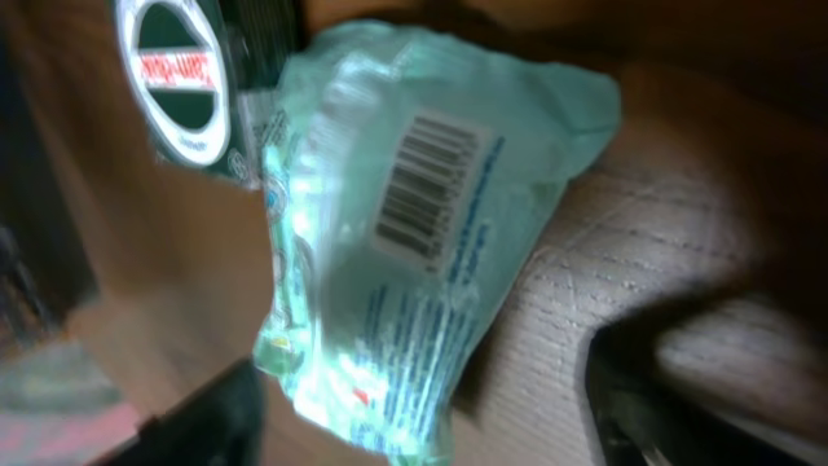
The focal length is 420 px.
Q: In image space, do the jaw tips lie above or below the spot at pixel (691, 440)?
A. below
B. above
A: B
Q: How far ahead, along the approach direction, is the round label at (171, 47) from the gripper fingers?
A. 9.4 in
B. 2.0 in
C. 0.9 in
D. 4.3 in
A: B
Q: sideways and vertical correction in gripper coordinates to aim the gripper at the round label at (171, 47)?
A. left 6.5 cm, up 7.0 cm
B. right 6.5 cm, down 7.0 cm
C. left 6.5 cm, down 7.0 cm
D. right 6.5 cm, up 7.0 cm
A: A
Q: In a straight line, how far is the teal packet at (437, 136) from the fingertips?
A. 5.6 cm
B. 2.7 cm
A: A
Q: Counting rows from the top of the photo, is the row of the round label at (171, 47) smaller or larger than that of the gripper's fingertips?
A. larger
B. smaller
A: B
